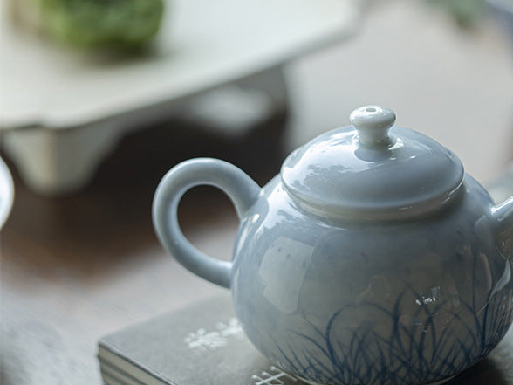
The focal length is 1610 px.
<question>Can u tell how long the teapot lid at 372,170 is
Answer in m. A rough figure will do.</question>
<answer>Estimated 0.05 m.</answer>
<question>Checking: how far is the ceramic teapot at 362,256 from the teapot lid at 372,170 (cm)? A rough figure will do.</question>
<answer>They're about 2 cm apart.</answer>
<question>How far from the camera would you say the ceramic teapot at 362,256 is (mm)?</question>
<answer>Looks like 431 mm.</answer>
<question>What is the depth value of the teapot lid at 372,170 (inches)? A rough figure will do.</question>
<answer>It's roughly 17 in from the lens.</answer>
